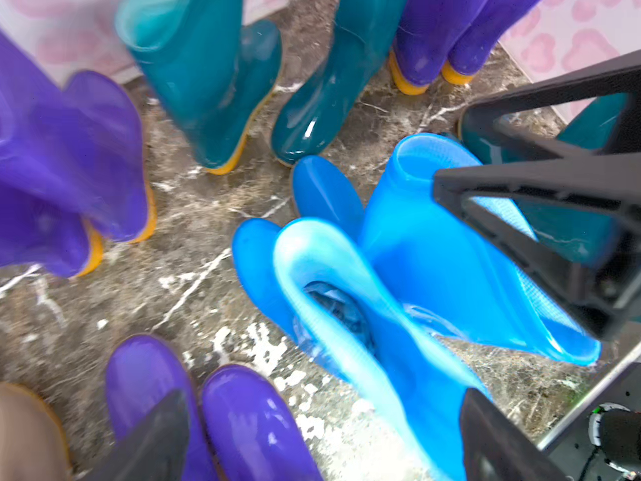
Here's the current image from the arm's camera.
the teal boot near (x=208, y=63) in-plane TCP correction (metres) = left 0.098; up 0.067
range to the purple rain boot near (x=59, y=142) from gripper tips (metres) = 0.298
